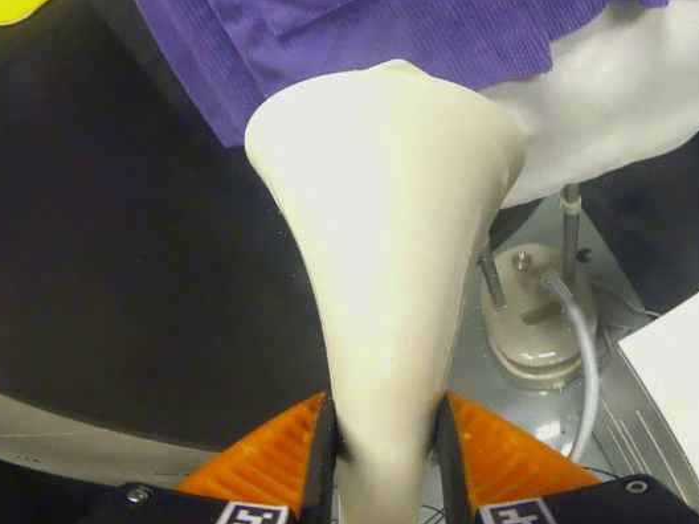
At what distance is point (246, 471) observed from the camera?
0.321 ft

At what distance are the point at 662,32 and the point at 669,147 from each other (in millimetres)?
126

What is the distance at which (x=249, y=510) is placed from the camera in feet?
0.244

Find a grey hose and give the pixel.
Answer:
(592,387)

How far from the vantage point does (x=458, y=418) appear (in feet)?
0.404

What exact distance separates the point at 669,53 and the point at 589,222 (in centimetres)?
102.6

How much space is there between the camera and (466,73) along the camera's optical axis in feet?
0.699

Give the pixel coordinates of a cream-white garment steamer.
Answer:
(388, 252)

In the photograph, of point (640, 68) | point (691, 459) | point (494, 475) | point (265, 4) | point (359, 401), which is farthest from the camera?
point (691, 459)

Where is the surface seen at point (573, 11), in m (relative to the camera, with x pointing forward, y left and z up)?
(0.176, -0.122, 0.156)

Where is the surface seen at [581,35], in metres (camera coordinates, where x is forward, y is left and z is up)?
(0.194, -0.136, 0.150)

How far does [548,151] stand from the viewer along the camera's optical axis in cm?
26.8

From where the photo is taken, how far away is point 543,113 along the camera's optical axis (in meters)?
0.240

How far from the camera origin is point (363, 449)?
12.8 cm

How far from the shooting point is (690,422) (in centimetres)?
29.8

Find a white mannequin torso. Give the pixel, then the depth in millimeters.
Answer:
(634, 93), 225 millimeters

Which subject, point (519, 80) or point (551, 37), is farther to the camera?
point (519, 80)

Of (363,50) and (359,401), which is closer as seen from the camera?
(359,401)

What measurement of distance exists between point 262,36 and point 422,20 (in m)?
0.087

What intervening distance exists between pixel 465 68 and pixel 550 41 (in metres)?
0.057
